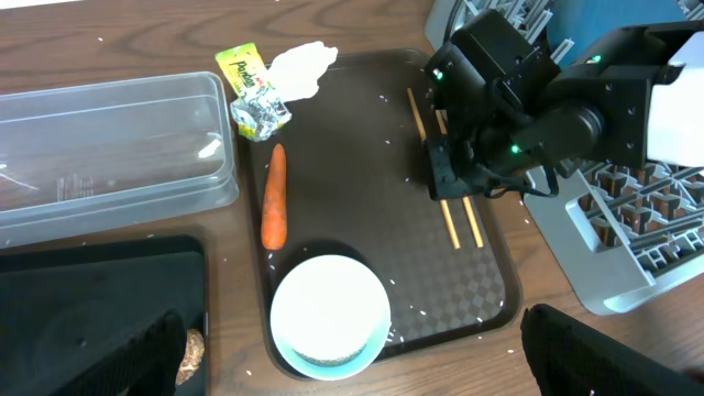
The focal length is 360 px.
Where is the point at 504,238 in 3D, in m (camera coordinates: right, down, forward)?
(0.190, 0.050, 0.454)

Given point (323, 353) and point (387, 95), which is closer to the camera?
point (323, 353)

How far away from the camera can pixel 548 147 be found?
25.1 centimetres

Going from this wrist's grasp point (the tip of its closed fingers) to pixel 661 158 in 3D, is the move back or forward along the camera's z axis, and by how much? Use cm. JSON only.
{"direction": "forward", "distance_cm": 11.2}

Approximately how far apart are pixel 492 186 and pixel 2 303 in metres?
0.518

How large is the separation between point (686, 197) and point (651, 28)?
37.9 cm

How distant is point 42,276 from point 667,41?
58.3 centimetres

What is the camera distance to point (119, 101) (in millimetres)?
391

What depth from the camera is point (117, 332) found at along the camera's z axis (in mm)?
371

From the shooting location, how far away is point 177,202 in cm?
38.6

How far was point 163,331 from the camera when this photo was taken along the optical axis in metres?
0.085

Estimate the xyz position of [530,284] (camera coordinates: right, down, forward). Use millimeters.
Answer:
(217, 106, 439)

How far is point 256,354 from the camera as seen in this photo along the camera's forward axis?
0.381 meters

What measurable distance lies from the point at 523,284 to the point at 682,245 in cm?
21.6

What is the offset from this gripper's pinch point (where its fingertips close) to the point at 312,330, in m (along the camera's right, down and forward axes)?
(-0.043, 0.106, 0.282)

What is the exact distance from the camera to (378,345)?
35.6 cm

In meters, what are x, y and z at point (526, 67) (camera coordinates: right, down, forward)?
(0.125, -0.095, 0.258)

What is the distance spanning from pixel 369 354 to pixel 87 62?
1.749 ft

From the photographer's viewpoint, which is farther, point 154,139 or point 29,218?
point 154,139

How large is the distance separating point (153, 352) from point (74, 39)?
0.606 meters

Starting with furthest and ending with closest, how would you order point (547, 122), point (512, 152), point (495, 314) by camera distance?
point (495, 314) → point (512, 152) → point (547, 122)

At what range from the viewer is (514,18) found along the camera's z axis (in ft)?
1.742

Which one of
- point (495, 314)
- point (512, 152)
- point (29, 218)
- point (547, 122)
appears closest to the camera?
point (547, 122)

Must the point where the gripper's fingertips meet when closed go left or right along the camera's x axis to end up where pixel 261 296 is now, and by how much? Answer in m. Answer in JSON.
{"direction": "left", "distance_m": 0.104}

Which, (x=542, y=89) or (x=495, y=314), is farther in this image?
(x=495, y=314)

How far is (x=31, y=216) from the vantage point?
1.048 feet

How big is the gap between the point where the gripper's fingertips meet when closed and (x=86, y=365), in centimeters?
5.7
